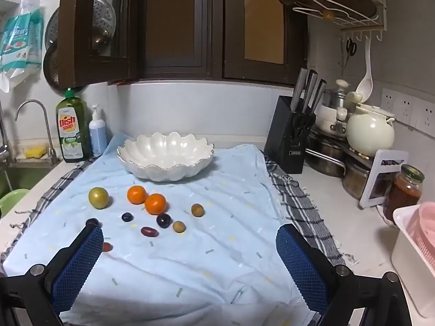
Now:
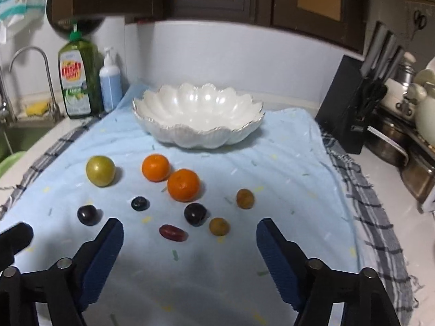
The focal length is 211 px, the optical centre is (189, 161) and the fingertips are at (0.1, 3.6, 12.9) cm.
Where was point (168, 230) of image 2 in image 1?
[147, 230]
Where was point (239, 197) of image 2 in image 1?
[193, 209]
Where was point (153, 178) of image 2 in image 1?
[135, 202]
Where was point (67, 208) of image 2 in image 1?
[77, 221]
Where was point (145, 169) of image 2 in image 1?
[129, 195]
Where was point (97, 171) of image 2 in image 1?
[97, 198]
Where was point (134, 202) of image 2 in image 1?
[123, 216]
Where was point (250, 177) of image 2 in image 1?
[203, 197]
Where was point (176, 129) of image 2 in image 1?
[149, 168]
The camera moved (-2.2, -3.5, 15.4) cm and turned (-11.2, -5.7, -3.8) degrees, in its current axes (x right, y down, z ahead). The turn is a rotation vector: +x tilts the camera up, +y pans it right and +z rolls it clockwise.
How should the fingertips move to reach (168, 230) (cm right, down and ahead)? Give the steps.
Same point in image 1: (147, 230)
Lens distortion: small
Without the rotation = (147, 230) rotated by (11.2, 5.7, 3.8) degrees = (167, 184)
Disparity in y = 184 − 230 = -46 px
Pixels from centre = 184 − 161 = 23 px
Depth = (focal length × move down − pixels from centre × move ahead) / disparity = (211 × (-3.5) − 23 × 15.4) / (-46) = (-738.5 − 354.2) / (-46) = -1092.7 / (-46) = 23.8 cm
Right of the camera ≈ -2.4 cm
Down from the camera ≈ 8.1 cm
Offset = (right, down, depth) − fingertips = (-2.4, 8.1, 23.8) − (0.1, 3.6, 12.9) = (-2.5, 4.5, 10.9) cm
Between the fingers? no
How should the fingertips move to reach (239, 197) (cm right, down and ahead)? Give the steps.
Same point in image 1: (193, 209)
Lens distortion: small
Without the rotation = (193, 209) rotated by (11.2, 5.7, 3.8) degrees = (212, 168)
Disparity in y = 168 − 197 = -29 px
Pixels from centre = 168 − 161 = 7 px
Depth = (focal length × move down − pixels from centre × move ahead) / disparity = (211 × (-3.5) − 7 × 15.4) / (-29) = (-738.5 − 107.8) / (-29) = -846.3 / (-29) = 29.2 cm
Right of the camera ≈ 7.1 cm
Down from the camera ≈ 5.1 cm
Offset = (right, down, depth) − fingertips = (7.1, 5.1, 29.2) − (0.1, 3.6, 12.9) = (7.0, 1.5, 16.3) cm
Between the fingers? no
